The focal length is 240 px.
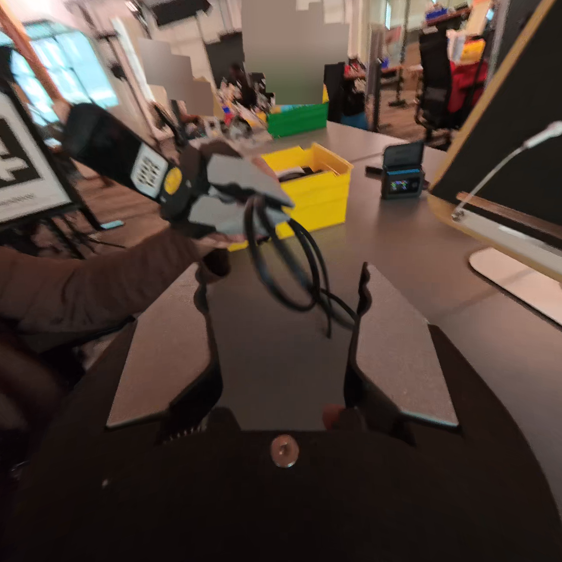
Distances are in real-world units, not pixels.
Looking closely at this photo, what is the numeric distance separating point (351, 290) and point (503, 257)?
0.203 meters

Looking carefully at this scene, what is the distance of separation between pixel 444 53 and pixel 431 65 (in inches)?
8.96

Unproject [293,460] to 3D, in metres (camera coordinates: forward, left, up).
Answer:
(0.050, -0.002, -0.037)

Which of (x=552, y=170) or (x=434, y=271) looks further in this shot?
(x=434, y=271)

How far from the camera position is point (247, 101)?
331.3 cm

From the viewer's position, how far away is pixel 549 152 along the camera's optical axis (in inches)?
8.09

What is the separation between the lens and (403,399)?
0.207 feet

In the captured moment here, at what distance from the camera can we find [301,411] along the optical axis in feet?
0.730

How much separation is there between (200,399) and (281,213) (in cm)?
13.6

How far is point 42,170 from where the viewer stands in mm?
621

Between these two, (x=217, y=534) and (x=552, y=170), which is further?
(x=552, y=170)

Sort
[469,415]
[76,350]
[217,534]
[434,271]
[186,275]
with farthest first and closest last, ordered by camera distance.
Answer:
[76,350], [434,271], [186,275], [469,415], [217,534]

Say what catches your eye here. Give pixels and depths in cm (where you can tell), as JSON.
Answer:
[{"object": "silver stand", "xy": [526, 282], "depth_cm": 28.1}, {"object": "monitor", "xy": [526, 104], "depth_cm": 22.4}, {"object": "yellow bin", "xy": [310, 188], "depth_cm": 40.5}, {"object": "green bin", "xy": [294, 120], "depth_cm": 113.2}, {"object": "dark table", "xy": [401, 245], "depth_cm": 38.3}, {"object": "cable", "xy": [310, 245]}]

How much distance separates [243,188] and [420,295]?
24.9cm

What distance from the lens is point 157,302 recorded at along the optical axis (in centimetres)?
9.8

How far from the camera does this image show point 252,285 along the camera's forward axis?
376 mm

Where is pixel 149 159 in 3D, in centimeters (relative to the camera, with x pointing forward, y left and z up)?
(23.0, 12.3, 11.4)

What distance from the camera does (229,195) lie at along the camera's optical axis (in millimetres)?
216
